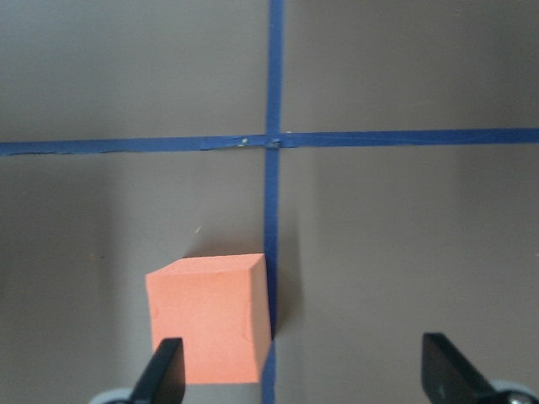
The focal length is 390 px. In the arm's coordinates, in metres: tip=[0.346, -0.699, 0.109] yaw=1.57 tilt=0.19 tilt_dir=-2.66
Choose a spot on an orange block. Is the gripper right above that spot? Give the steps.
Orange block: at (208, 300)
Where the gripper would land: (304, 297)
Gap right in the image ≈ -0.053 m
Gap up in the image ≈ 0.008 m
Image right, in the arm's axes = (cos(yaw), sin(yaw)) = (cos(1.57), sin(1.57)) = (0.001, 1.000)
Image up, in the arm's axes = (-sin(yaw), cos(yaw)) = (-1.000, 0.001)
Move = gap right * image right + gap up * image up = -0.053 * (0.001, 1.000) + 0.008 * (-1.000, 0.001) = (-0.008, -0.053) m
Target = tip + move = (0.346, -0.699) + (-0.008, -0.053) = (0.338, -0.752) m
Length of the move = sqrt((-0.008)^2 + (-0.053)^2) = 0.054 m
Lined up (within 0.02 m)? 0.054 >= 0.02, so no
